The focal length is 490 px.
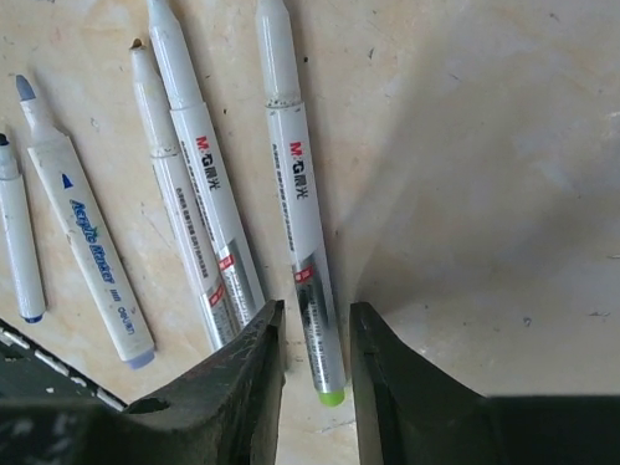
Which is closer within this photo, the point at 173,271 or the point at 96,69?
the point at 96,69

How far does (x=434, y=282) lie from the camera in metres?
0.14

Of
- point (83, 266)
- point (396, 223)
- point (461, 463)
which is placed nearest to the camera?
point (461, 463)

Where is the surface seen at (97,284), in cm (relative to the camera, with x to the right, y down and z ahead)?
(-7.6, 1.9, 17.7)

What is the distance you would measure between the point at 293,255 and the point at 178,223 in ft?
0.13

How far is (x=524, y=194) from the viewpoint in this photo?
114mm

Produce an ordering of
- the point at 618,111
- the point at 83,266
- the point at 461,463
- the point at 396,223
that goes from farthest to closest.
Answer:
1. the point at 83,266
2. the point at 396,223
3. the point at 618,111
4. the point at 461,463

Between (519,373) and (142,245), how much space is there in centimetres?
13.1

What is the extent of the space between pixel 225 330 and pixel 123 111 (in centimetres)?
7.7

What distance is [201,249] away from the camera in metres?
0.15

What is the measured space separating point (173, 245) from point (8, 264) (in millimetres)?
95

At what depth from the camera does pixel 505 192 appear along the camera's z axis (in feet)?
0.38

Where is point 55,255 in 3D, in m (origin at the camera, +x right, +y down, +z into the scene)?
(-0.101, 0.009, 0.197)

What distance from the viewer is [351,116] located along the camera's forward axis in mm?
123

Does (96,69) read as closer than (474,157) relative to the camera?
No

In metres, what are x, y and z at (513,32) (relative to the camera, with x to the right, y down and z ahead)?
(0.043, -0.042, 0.100)

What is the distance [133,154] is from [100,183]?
2.1 centimetres

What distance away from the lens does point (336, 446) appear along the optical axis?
7.35 inches

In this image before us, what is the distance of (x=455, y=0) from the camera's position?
0.333 feet

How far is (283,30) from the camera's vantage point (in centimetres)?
11.4

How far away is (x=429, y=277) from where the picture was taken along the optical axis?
5.33 inches

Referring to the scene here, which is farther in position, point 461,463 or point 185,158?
point 185,158

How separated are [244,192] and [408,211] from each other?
0.162 feet
